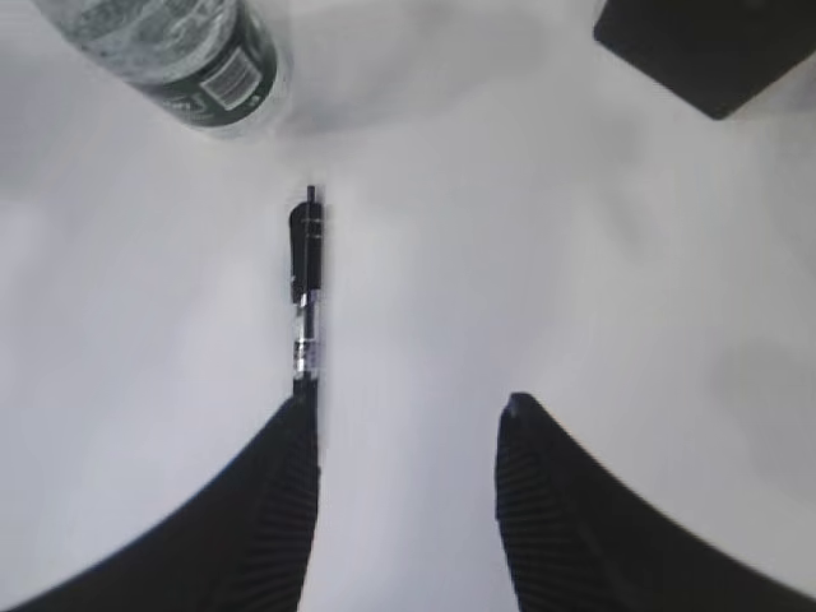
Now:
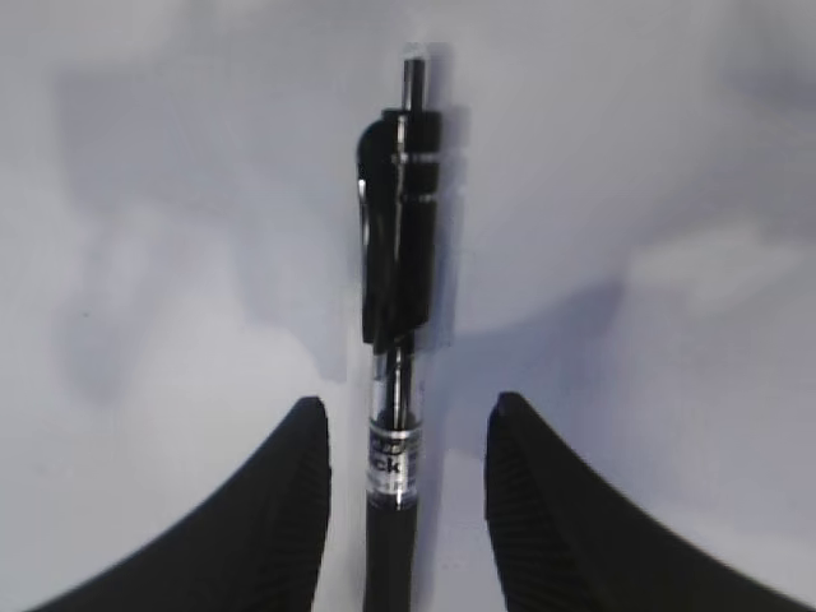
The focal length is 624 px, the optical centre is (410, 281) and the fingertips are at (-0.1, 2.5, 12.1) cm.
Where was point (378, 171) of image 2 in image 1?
[297, 225]
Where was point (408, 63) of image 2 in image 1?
[309, 187]
